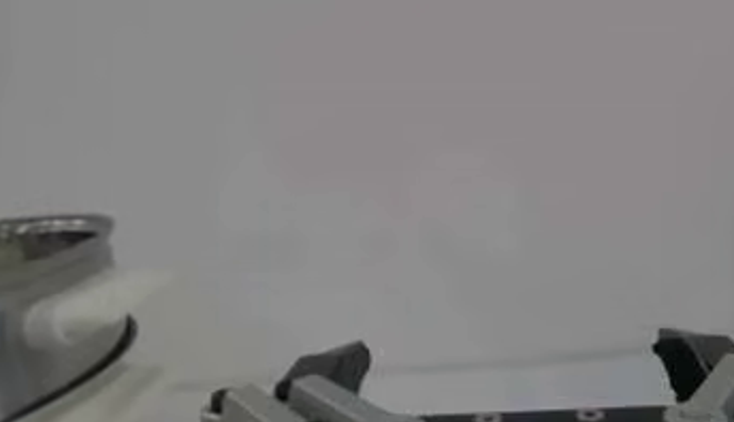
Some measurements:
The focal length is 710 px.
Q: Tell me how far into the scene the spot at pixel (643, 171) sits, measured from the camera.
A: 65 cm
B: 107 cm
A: A
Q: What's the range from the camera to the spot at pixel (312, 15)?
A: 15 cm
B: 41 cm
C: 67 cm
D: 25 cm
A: C
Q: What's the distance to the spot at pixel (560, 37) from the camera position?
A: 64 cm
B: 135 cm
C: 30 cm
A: A
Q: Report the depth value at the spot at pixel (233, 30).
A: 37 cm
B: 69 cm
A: B
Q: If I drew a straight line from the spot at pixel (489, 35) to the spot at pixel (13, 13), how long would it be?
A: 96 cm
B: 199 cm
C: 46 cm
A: C
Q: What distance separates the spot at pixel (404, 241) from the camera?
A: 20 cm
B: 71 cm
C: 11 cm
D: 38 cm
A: B
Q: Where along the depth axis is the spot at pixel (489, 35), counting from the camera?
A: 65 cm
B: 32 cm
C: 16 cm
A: A
